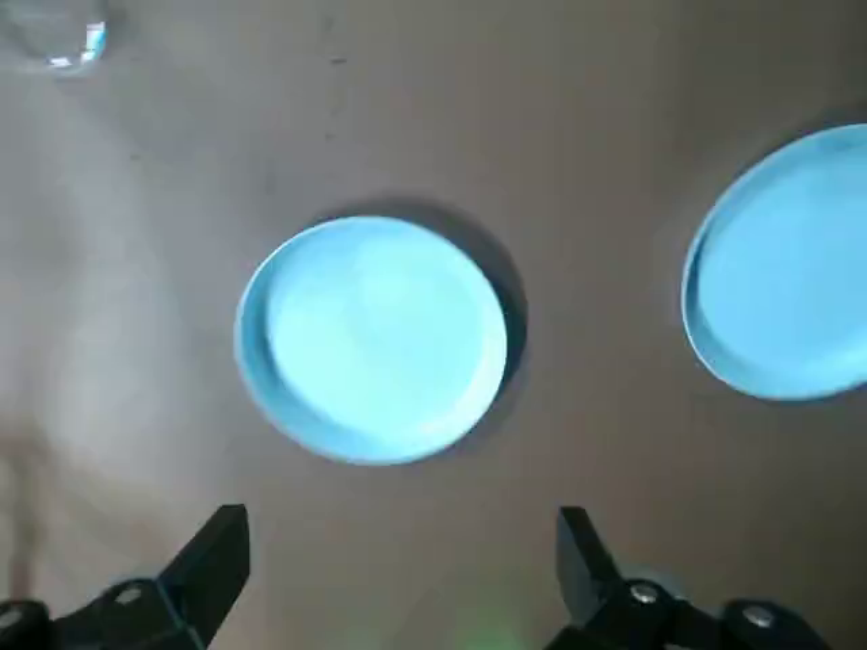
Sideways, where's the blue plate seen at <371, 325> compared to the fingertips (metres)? 0.037 m left
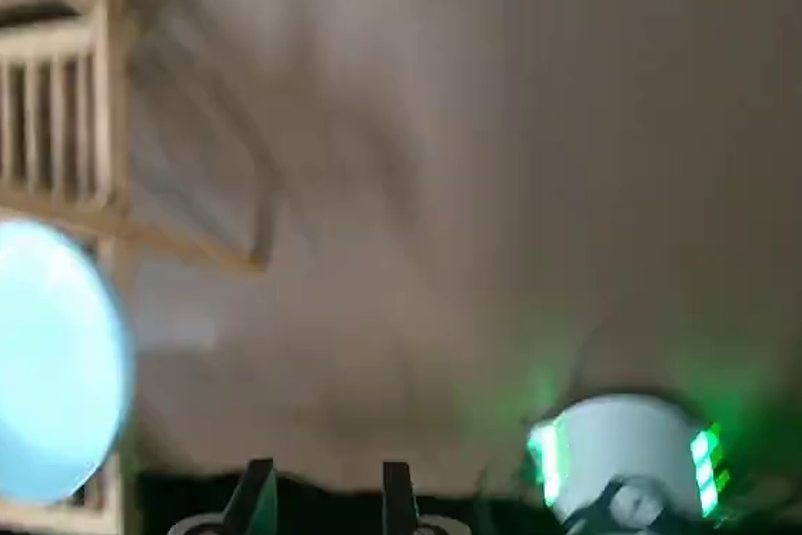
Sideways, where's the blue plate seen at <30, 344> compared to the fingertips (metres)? 0.224 m left
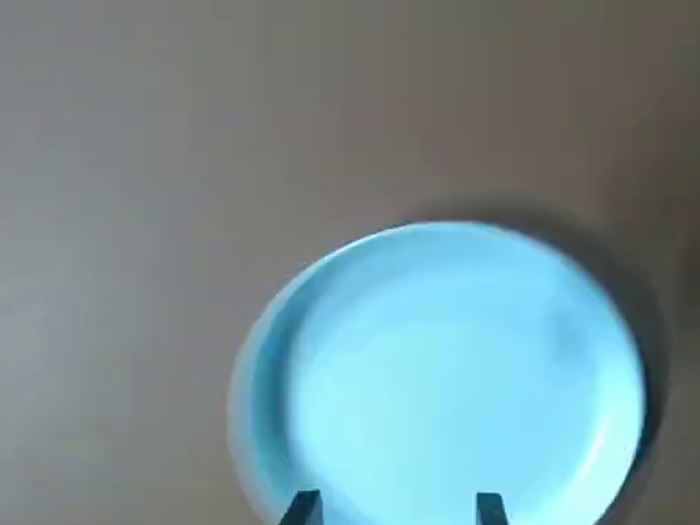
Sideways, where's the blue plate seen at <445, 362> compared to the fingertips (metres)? 0.015 m right
